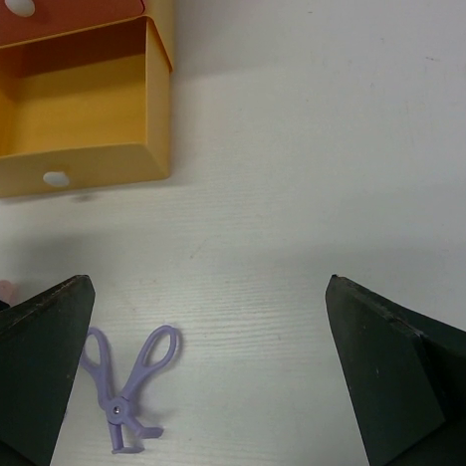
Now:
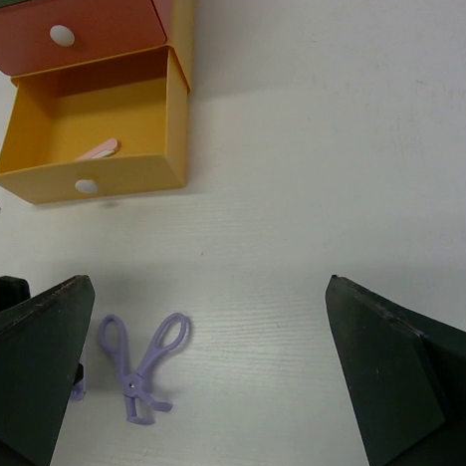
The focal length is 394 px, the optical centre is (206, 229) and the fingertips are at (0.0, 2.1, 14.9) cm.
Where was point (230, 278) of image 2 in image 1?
[224, 283]
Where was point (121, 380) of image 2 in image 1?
[104, 405]
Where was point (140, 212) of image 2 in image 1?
[119, 207]
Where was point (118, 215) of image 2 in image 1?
[94, 210]
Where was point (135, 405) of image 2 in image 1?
[122, 433]
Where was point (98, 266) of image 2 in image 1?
[74, 270]
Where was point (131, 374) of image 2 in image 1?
[116, 398]
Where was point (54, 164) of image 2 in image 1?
[18, 154]
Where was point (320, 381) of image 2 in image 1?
[320, 388]
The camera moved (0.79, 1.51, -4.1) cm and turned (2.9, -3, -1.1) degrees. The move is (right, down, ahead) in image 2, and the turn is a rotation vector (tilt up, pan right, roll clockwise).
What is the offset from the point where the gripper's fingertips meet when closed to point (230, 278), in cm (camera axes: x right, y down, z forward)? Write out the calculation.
Match in image 1: (224, 283)
Lens distortion: small
Corrected for the turn = (224, 283) rotated by (-2.9, 3, 1.1) degrees = (244, 304)
Parallax in y = 304 - 278 = 26 px
Pixels from centre = 304 - 229 = 75 px
Depth = (focal length × move down - pixels from centre × move ahead) / parallax = (394 × 1.51 - 75 × (-4.1)) / 26 = (594.94 - (-307.5)) / 26 = 902.44 / 26 = 34.7 cm
Right of the camera = (x - centre x) × depth / focal length = (230 - 206) × 34.7 / 394 = 2.1 cm
Down from the camera = (y - centre y) × depth / focal length = (278 - 229) × 34.7 / 394 = 4.3 cm
From the fingertips = (right, down, depth) - fingertips = (2.1, 4.3, 34.7) - (0.0, 2.1, 14.9) = (2.1, 2.2, 19.8) cm
Would closing now pinch that exact spot? no
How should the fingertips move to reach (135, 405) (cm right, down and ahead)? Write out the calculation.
Match in image 1: (122, 433)
Lens distortion: small
Corrected for the turn = (122, 433) rotated by (-2.9, 3, 1.1) degrees = (137, 455)
Parallax in y = 455 - 405 = 50 px
Pixels from centre = 455 - 229 = 226 px
Depth = (focal length × move down - pixels from centre × move ahead) / parallax = (394 × 1.51 - 226 × (-4.1)) / 50 = (594.94 - (-926.6)) / 50 = 1521.54 / 50 = 30.4 cm
Right of the camera = (x - centre x) × depth / focal length = (135 - 206) × 30.4 / 394 = -5.5 cm
Down from the camera = (y - centre y) × depth / focal length = (405 - 229) × 30.4 / 394 = 13.6 cm
From the fingertips = (right, down, depth) - fingertips = (-5.5, 13.6, 30.4) - (0.0, 2.1, 14.9) = (-5.5, 11.5, 15.5) cm
Would closing now pinch that exact spot? no
